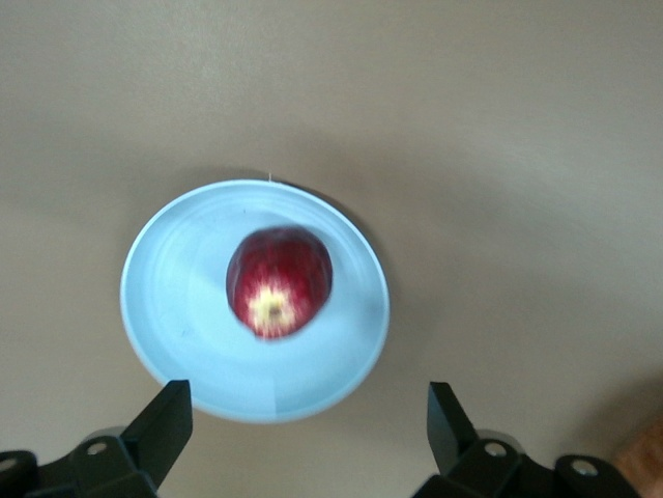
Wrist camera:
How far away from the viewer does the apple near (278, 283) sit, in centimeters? 23.3
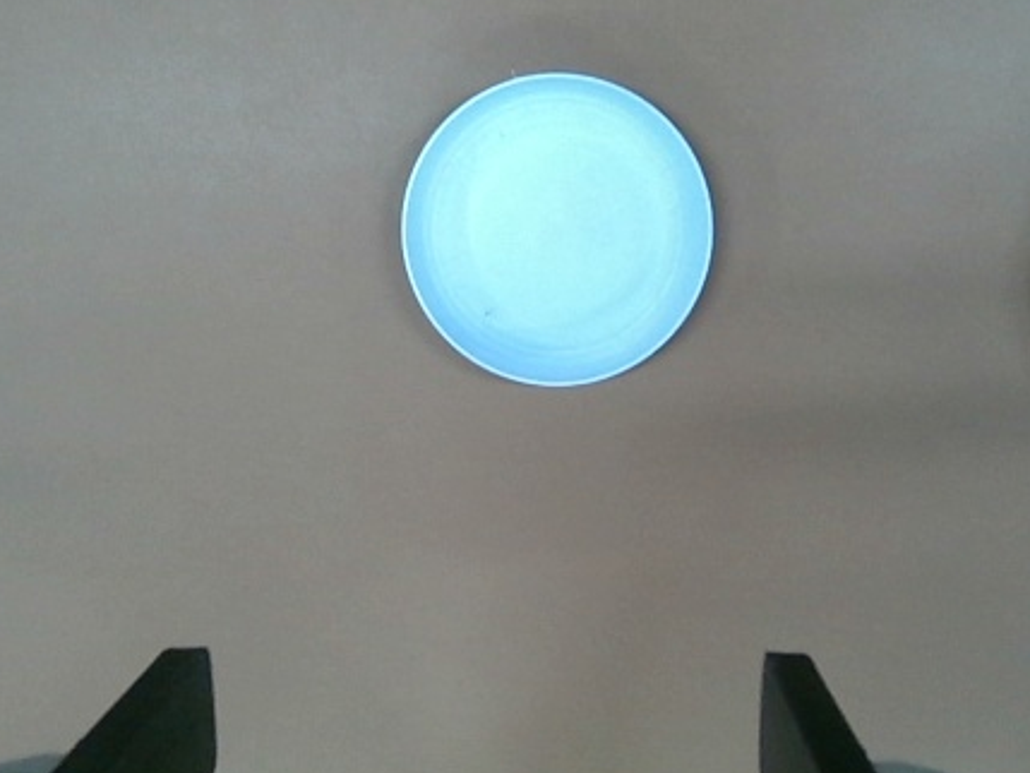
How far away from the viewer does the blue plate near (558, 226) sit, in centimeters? 61.5
